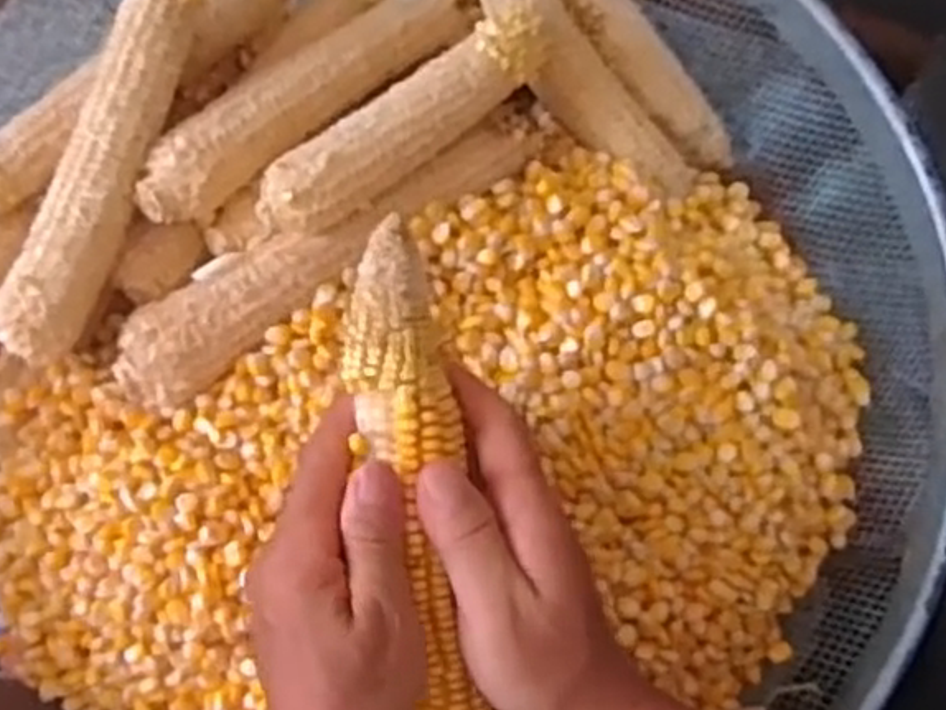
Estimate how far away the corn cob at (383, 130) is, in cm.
51.0
